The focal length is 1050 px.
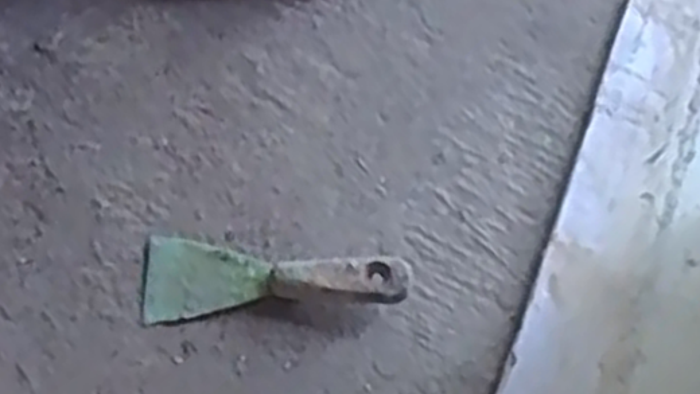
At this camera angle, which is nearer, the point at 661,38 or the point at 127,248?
the point at 127,248

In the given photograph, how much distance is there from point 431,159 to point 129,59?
21.8 centimetres

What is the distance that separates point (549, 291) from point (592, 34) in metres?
0.209

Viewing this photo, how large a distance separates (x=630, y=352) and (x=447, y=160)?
0.169m

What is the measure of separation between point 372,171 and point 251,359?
0.152 meters

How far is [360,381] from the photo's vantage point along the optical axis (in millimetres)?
627

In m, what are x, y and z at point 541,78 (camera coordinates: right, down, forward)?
(0.131, -0.081, 0.738)

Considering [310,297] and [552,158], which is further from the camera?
[552,158]

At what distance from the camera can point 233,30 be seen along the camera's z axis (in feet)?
2.412

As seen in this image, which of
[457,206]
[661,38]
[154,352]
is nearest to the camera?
[154,352]

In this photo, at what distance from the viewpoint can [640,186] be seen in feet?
2.312

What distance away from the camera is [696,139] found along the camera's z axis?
72.5cm

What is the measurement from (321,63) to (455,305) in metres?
0.196

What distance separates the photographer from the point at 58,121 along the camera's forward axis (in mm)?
699

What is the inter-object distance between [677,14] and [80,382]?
18.98 inches

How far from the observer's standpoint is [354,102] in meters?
0.719

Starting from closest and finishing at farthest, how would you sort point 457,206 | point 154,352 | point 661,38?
point 154,352
point 457,206
point 661,38

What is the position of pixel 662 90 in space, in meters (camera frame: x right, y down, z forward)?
(0.212, -0.072, 0.737)

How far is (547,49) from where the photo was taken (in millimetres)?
750

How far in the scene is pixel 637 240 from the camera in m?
0.680

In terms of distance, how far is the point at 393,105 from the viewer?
721 mm

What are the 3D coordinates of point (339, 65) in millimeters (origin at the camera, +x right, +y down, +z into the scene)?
(-7, -91, 731)

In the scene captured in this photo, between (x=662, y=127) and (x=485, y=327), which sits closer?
(x=485, y=327)
